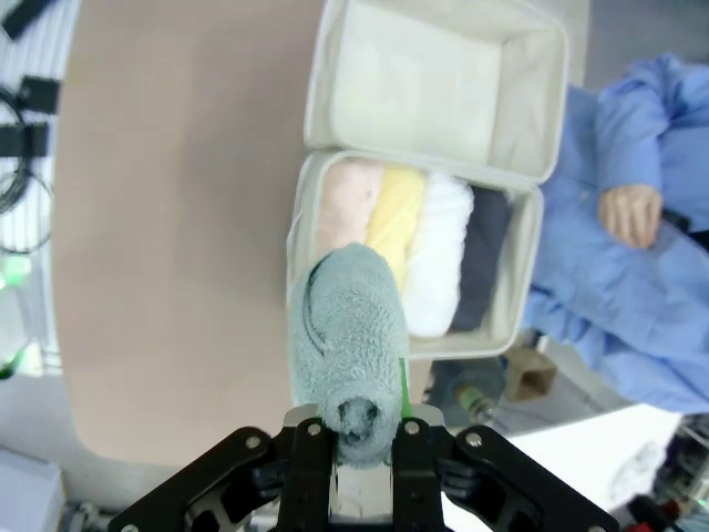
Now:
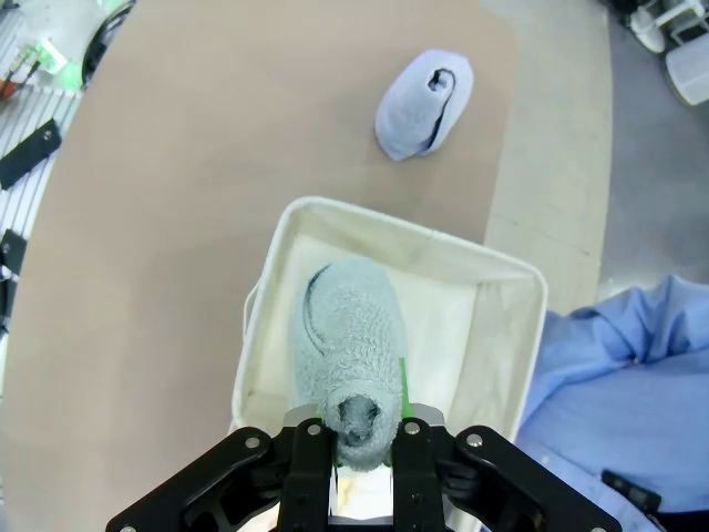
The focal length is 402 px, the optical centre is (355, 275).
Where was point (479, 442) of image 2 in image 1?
on the gripper
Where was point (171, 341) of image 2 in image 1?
[233, 109]
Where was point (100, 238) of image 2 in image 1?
[148, 32]
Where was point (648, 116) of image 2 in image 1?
out of view
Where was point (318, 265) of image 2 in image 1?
[365, 26]
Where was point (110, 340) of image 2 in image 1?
[169, 122]
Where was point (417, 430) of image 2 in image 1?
on the gripper
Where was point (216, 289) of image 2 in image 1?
[273, 55]
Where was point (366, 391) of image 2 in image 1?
moved
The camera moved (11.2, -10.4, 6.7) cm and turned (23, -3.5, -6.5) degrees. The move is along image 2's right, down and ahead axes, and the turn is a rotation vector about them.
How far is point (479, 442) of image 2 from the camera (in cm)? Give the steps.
In image 1: it moves with the camera, so can't triangulate
Estimated depth ~ 9.6 cm
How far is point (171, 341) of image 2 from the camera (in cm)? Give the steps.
In image 1: (233, 109)
Lens distortion: too large to triangulate
Estimated depth ~ 44.3 cm
